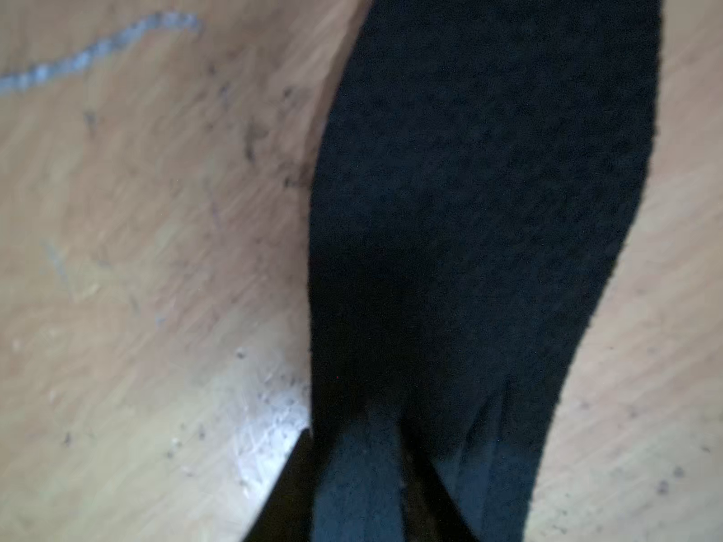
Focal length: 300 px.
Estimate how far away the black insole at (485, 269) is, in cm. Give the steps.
True size ~ 8.3 cm
Opposite edges: (309, 260), (608, 276)
Size in the image = sqrt((608 - 309)**2 + (276 - 260)**2) = 299 px
Distance from the camera = focal length * true size / size in the image = 300 * 8.3 / 299 = 8.3 cm
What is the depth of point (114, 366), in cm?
9.5
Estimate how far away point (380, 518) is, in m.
0.095
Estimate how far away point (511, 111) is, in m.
0.075
